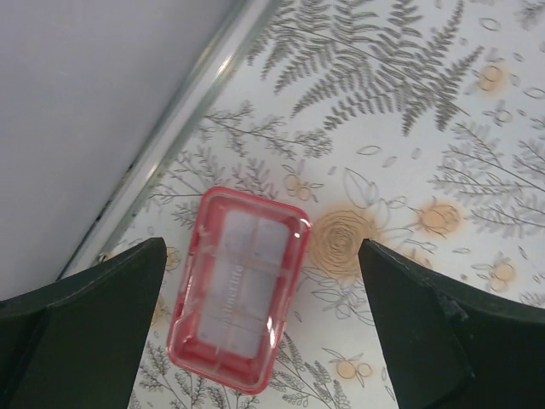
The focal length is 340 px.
Determine the length of the pill box near column 249, row 239. Give it in cm. Spell it out.
Answer:
Twelve centimetres.
How much distance separates the camera from the pill box near column 249, row 239, in cm? Spell it out.
Answer:
Twenty-one centimetres.
What would you say the width of the pill box near column 249, row 239 is, in cm? Spell it out.
Answer:
Seven centimetres.
